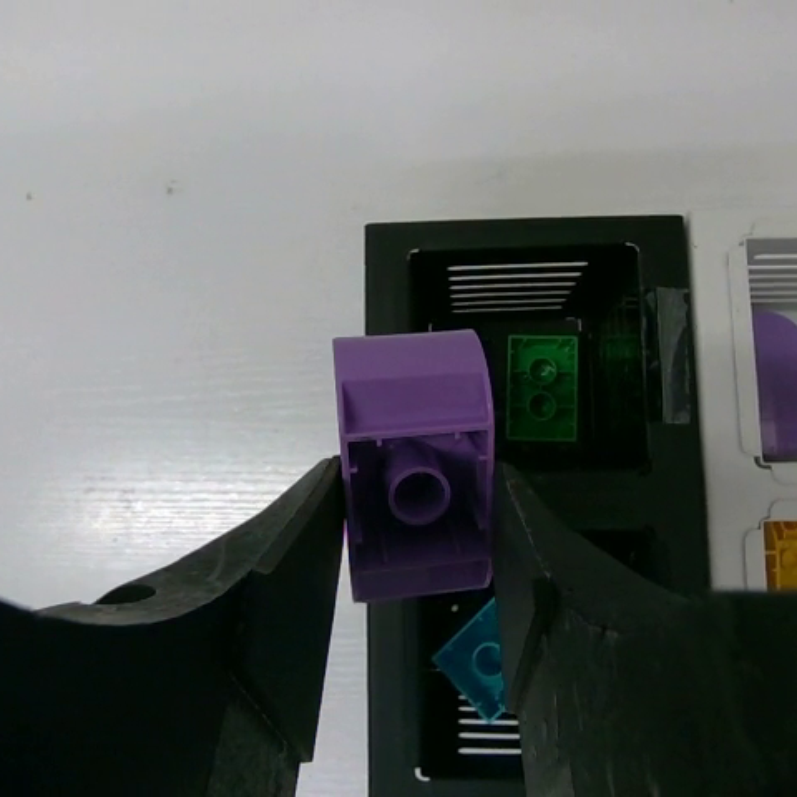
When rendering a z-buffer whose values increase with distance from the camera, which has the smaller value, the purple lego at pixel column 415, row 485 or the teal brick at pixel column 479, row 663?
The purple lego.

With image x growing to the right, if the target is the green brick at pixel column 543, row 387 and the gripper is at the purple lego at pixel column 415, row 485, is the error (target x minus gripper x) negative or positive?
Positive.

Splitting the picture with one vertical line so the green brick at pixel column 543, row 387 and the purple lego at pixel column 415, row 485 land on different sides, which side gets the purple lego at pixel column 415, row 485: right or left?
Left.

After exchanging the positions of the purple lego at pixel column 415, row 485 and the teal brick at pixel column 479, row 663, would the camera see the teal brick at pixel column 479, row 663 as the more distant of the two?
No.

